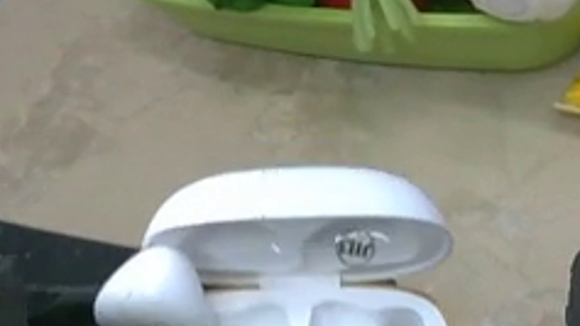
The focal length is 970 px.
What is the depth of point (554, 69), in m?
0.584
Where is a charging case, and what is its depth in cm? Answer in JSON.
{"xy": [299, 253], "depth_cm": 16.6}
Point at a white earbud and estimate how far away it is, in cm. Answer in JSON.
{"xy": [152, 297], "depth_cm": 15.6}
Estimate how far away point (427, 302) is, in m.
0.167
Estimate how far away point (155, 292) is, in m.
0.156
